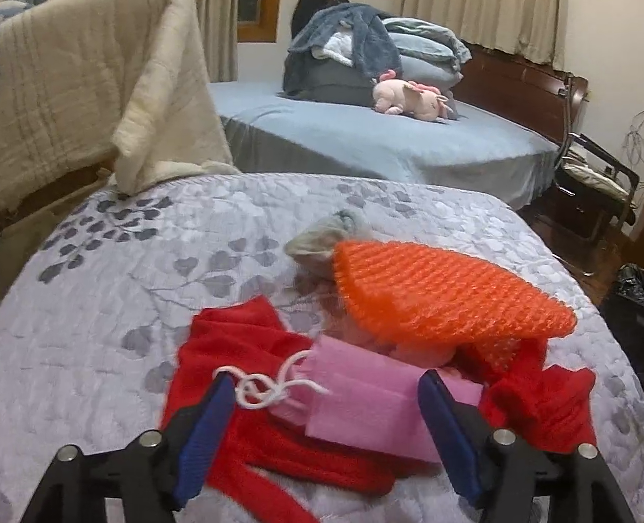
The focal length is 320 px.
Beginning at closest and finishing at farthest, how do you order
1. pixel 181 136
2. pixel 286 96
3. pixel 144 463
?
1. pixel 144 463
2. pixel 181 136
3. pixel 286 96

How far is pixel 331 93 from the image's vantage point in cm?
128.0

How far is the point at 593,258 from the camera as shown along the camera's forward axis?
1349 millimetres

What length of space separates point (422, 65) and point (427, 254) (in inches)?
52.70

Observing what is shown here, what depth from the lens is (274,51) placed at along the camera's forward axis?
2273 millimetres

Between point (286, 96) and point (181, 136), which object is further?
point (286, 96)

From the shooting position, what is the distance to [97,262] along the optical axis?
8.60 inches

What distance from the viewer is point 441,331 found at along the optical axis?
12.1cm

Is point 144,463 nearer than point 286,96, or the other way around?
point 144,463

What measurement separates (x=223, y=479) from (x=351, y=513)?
0.06 meters

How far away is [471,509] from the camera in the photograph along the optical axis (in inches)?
3.95

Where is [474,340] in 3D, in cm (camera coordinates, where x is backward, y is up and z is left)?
(-12.6, -3.4, -6.9)

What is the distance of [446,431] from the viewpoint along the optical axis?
0.08 meters

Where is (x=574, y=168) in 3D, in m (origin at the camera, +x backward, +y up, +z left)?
(-1.036, 0.458, -1.135)

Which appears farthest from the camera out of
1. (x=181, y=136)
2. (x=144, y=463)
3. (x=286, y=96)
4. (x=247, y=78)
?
(x=247, y=78)

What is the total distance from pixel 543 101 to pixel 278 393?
98.57 inches

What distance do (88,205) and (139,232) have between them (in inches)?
4.79

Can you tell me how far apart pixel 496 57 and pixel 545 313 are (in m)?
2.58

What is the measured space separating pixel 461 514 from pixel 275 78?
2951 mm

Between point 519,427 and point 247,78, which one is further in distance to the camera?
point 247,78

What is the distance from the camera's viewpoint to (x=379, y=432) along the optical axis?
110 mm

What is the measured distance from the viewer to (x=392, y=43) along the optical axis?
1119 mm

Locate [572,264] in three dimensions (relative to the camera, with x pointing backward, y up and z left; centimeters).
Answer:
(-124.7, 2.1, -129.7)
